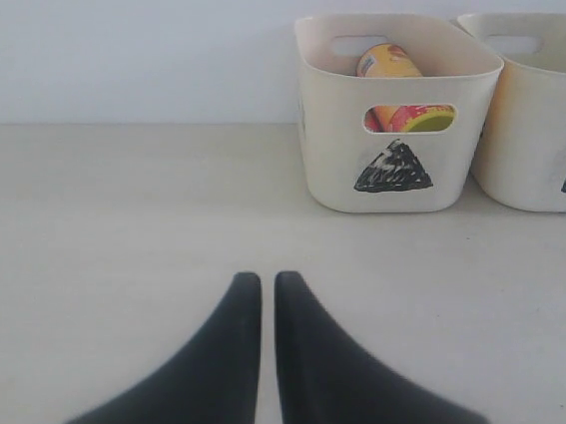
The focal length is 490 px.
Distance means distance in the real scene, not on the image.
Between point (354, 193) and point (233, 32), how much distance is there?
287 millimetres

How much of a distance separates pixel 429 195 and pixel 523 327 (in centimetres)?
15.0

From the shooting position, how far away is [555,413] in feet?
1.029

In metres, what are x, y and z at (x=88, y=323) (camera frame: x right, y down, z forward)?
(-0.144, 0.082, 0.365)

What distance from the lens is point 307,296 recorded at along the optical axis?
0.101m

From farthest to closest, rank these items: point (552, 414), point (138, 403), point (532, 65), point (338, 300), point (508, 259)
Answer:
point (532, 65) > point (508, 259) > point (338, 300) > point (552, 414) > point (138, 403)

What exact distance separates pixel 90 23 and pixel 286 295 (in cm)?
61.4

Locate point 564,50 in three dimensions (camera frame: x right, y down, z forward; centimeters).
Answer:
(34.2, -19.7, 60.6)

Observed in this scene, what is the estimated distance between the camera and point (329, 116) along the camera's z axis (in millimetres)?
431

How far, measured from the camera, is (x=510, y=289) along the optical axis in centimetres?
40.5

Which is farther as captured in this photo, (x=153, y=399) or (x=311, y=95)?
(x=311, y=95)

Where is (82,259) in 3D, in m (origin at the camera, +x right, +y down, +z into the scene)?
(-0.175, 0.042, 0.427)

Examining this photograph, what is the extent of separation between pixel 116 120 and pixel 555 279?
1.838ft

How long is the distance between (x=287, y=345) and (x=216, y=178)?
476 mm

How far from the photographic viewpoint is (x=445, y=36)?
1.848 feet

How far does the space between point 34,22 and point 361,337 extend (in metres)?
0.548

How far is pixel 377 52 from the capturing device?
0.592 meters

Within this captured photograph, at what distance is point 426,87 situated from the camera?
15.72 inches

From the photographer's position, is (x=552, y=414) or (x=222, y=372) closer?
(x=222, y=372)

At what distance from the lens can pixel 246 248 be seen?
44.3 centimetres

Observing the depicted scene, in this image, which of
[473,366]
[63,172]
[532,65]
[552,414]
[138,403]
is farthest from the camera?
[532,65]

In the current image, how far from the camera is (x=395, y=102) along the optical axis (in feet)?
1.342

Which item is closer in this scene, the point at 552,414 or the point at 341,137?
the point at 552,414
